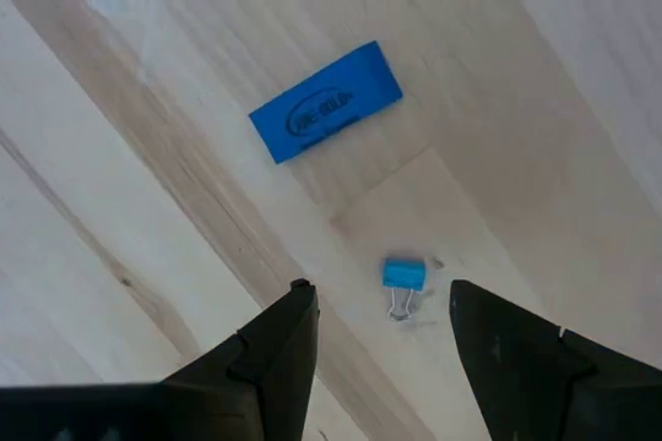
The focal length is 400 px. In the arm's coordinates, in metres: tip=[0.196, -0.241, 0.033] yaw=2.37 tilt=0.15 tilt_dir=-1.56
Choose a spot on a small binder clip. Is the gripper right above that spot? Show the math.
Small binder clip: at (403, 276)
Going straight down, the gripper lands at: (384, 249)
Gap right in the picture ~ 0.008 m
Gap up in the picture ~ -0.009 m
Picture right, in the arm's axes = (cos(yaw), sin(yaw)) = (cos(2.37), sin(2.37)) = (-0.717, 0.697)
Picture up, in the arm's axes = (-sin(yaw), cos(yaw)) = (-0.697, -0.717)
Move = gap right * picture right + gap up * picture up = 0.008 * (-0.717, 0.697) + (-0.009) * (-0.697, -0.717) = (0.001, 0.012) m
New position = tip + move = (0.196, -0.241) + (0.001, 0.012) = (0.197, -0.229) m
Distance to move = sqrt(0.001**2 + 0.012**2) = 0.012 m
Lined up (within 0.02 m)? 0.012 < 0.02, so yes
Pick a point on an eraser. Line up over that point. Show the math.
Eraser: at (325, 101)
Going straight down, the gripper lands at: (384, 249)
Gap right in the picture ~ -0.021 m
Gap up in the picture ~ 0.053 m
Picture right, in the arm's axes = (cos(yaw), sin(yaw)) = (cos(2.37), sin(2.37)) = (-0.717, 0.697)
Picture up, in the arm's axes = (-sin(yaw), cos(yaw)) = (-0.697, -0.717)
Move = gap right * picture right + gap up * picture up = -0.021 * (-0.717, 0.697) + 0.053 * (-0.697, -0.717) = (-0.022, -0.053) m
New position = tip + move = (0.196, -0.241) + (-0.022, -0.053) = (0.174, -0.294) m
Distance to move = sqrt((-0.022)**2 + (-0.053)**2) = 0.057 m
Lined up already (within 0.02 m)? 0.057 >= 0.02, so no
